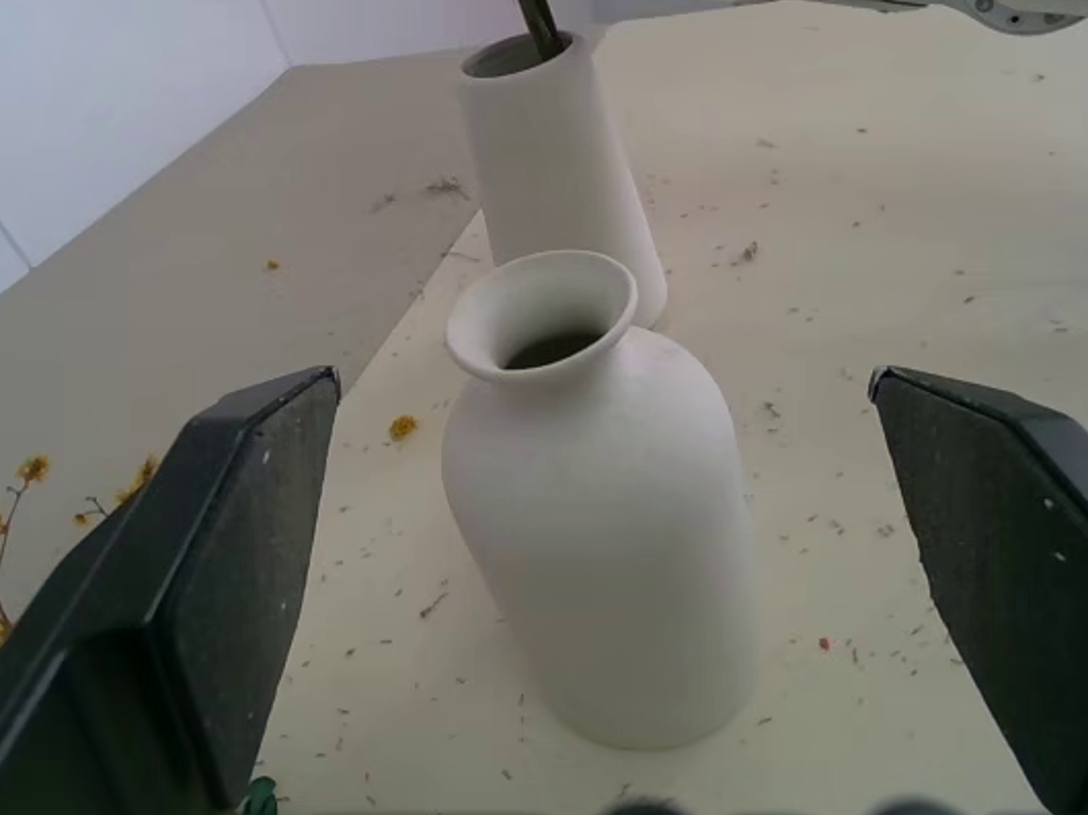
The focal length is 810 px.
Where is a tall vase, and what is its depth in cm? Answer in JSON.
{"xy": [555, 148], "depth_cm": 32.9}
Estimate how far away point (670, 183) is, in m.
0.494
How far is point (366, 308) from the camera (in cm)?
47.6
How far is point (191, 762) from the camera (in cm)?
6.6
